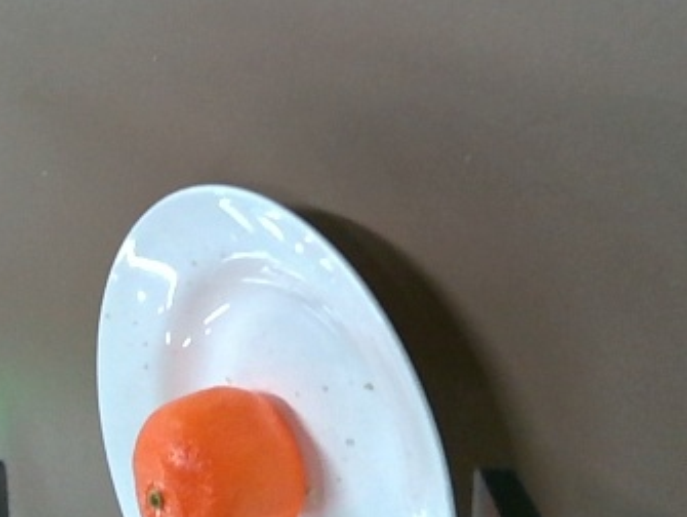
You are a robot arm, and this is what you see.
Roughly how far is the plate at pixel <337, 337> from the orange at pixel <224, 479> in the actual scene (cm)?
approximately 7.0 cm
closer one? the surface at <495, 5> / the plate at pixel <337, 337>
the surface at <495, 5>
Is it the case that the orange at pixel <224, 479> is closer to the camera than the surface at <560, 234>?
no
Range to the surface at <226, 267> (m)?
approximately 0.351 m
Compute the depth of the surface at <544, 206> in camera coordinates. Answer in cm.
approximately 25.0 cm
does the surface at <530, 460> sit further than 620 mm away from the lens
no
